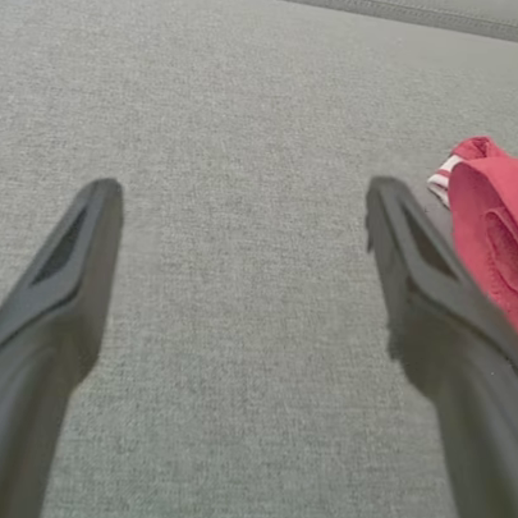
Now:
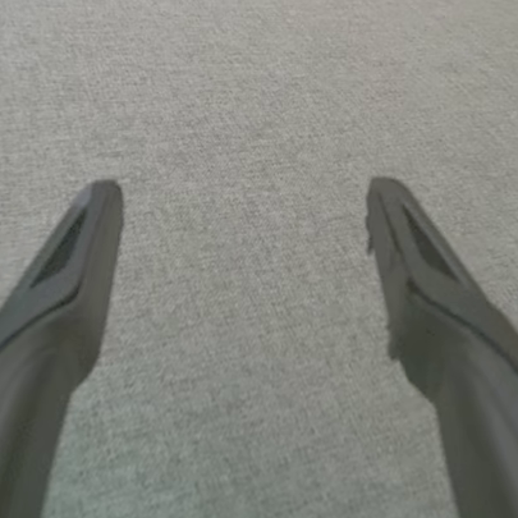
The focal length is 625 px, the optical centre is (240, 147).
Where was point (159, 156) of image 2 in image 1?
[387, 145]
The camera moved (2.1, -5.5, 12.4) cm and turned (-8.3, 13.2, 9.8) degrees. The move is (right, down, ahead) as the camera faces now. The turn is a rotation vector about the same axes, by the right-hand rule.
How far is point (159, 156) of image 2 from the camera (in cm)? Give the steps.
In image 1: (387, 145)
Lens distortion: small
Corrected for the turn = (387, 145) rotated by (8.3, -13.2, -9.8) degrees = (232, 42)
Parallax in y = 42 - 156 = -114 px
Pixels from centre = 42 - 147 = -105 px
Depth = (focal length · move down - pixels from centre · move ahead) / parallax = (625 · (-5.5) - (-105) · 12.4) / (-114) = (-3437.5 - (-1302)) / (-114) = -2135.5 / (-114) = 18.7 cm
